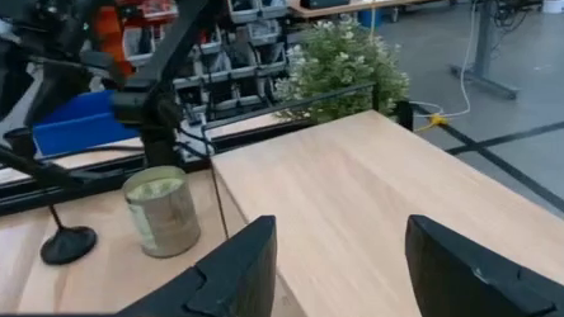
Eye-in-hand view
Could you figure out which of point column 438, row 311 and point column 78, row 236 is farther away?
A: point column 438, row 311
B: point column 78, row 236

B

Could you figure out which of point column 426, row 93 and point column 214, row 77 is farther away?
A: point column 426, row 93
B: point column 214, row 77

A

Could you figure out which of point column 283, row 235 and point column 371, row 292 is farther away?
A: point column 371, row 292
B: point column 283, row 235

B

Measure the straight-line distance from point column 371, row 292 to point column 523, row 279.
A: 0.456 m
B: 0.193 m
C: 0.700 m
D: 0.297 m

B

